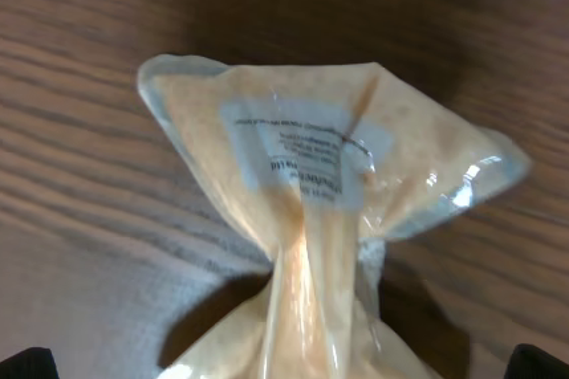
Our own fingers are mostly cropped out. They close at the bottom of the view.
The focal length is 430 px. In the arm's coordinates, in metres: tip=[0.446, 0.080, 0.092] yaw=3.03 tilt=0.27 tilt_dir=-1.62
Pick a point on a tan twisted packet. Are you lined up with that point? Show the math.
Tan twisted packet: at (334, 163)
Where the gripper would land: (262, 255)
Error right in the image ≈ 0.023 m
Error up in the image ≈ 0.044 m
Image right, in the arm's axes = (cos(yaw), sin(yaw)) = (cos(3.03), sin(3.03)) = (-0.994, 0.111)
Image up, in the arm's axes = (-sin(yaw), cos(yaw)) = (-0.111, -0.994)
Move = error right · image right + error up · image up = 0.023 · (-0.994, 0.111) + 0.044 · (-0.111, -0.994) = (-0.028, -0.041) m
Goal = tip + move = (0.446, 0.080) + (-0.028, -0.041) = (0.418, 0.039) m
Distance to move = √((-0.028)² + (-0.041)²) = 0.050 m
Lined up (within 0.02 m)? 0.050 ≥ 0.02, so no
